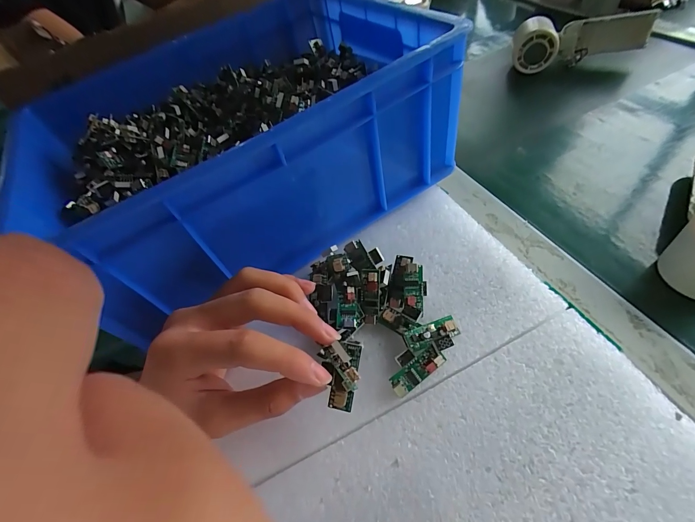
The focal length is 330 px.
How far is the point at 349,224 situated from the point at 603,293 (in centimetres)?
21.5

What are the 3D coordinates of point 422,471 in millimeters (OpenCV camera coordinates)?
(42, 118, 185)

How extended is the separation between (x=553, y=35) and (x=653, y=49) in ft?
0.49

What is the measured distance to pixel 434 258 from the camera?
0.27m

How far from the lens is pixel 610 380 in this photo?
19.5cm

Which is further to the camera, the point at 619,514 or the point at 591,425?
the point at 591,425

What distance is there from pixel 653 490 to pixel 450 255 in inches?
6.80

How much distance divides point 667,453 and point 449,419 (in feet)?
0.36

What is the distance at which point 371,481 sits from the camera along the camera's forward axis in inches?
7.33

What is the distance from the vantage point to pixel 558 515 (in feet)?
0.54

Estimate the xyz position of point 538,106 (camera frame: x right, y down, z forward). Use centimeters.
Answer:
(30.1, -24.3, 52.0)

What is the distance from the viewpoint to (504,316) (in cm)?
22.9

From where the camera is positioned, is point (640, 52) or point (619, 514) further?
point (640, 52)

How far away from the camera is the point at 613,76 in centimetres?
47.1

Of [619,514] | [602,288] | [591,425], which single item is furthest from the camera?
[602,288]

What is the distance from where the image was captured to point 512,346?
21.6cm

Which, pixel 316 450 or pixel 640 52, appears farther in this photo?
pixel 640 52

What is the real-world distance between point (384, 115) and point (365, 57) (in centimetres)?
15.5

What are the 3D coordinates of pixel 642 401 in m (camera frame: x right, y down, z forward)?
(0.167, 0.079, 0.187)

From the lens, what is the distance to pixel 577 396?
19.4cm

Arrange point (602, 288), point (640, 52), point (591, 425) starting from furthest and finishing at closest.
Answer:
point (640, 52)
point (602, 288)
point (591, 425)

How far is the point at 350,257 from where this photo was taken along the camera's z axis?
26.0cm

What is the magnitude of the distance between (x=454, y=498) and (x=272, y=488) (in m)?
0.10
